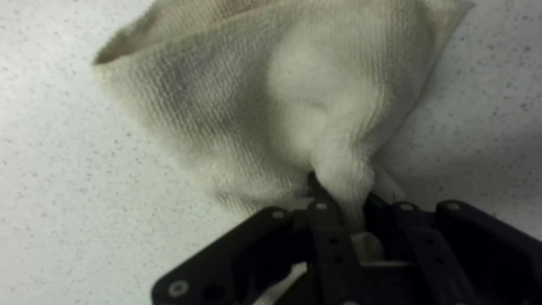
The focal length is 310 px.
Nearer to camera: the white towel at pixel (322, 106), or pixel (267, 208)?

pixel (267, 208)

Nearer to camera: pixel (60, 151), or pixel (101, 259)?

pixel (60, 151)

Nearer to camera: pixel (77, 211), or pixel (503, 96)?

pixel (503, 96)

Nearer to camera: pixel (39, 171), or pixel (347, 17)?

pixel (347, 17)

Tell me the distance between the white towel at pixel (322, 106) and pixel (347, 17).

0.039m

How much distance lies between pixel (77, 211) and pixel (101, 259), point to point?

0.042m

Give the 3D distance separating pixel (39, 171) and pixel (503, 96).

0.261m

